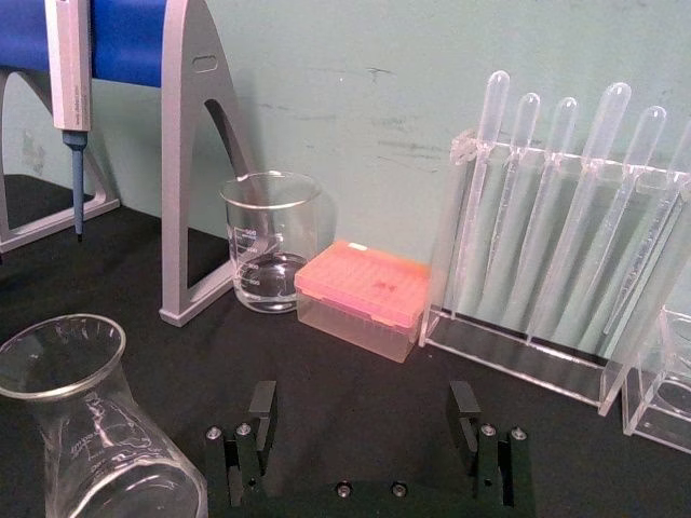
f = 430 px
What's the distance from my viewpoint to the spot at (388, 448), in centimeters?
29.6 cm
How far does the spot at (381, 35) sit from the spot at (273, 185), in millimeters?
171 mm
